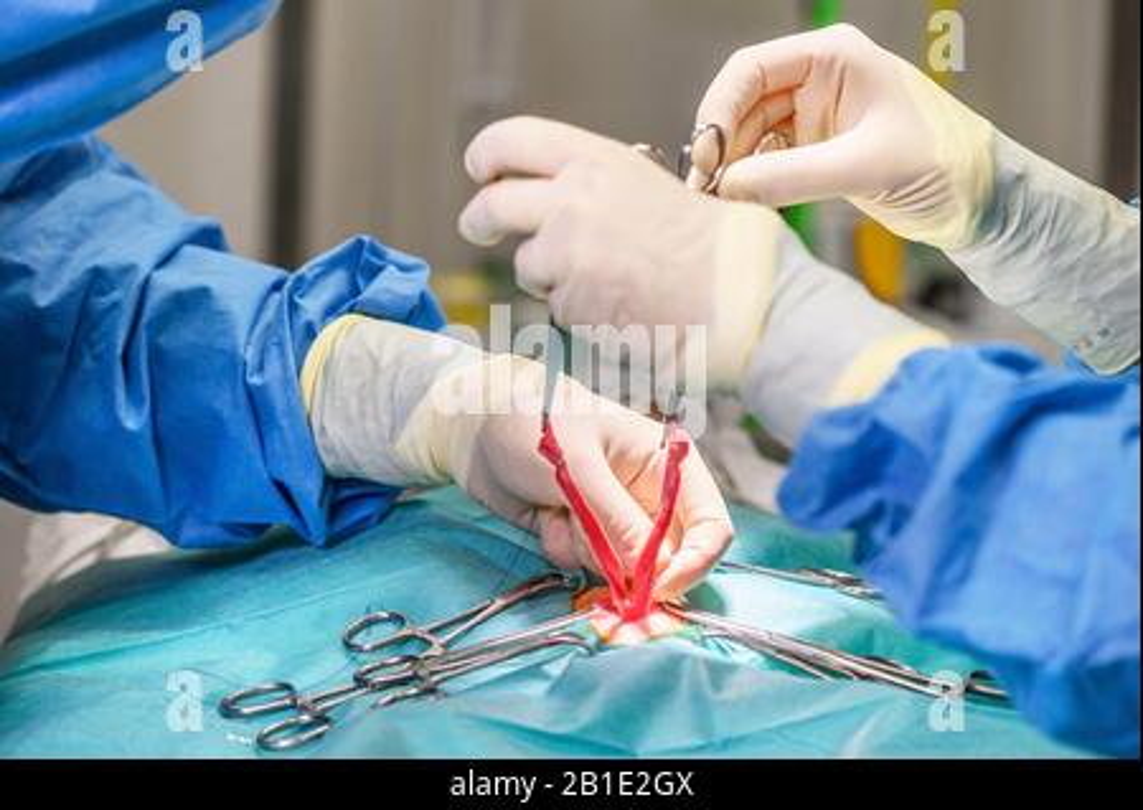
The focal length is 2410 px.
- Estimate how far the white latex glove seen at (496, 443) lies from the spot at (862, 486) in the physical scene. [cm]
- About 32.0 cm apart.
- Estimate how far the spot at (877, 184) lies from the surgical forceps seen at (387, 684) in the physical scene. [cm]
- About 32.1 cm apart.
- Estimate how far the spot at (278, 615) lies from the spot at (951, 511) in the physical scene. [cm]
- About 44.0 cm apart.
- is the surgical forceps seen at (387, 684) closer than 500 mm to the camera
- no
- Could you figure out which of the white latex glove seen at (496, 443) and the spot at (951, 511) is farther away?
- It's the white latex glove seen at (496, 443).
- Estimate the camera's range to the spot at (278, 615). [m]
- Roughly 1.225 m from the viewpoint.
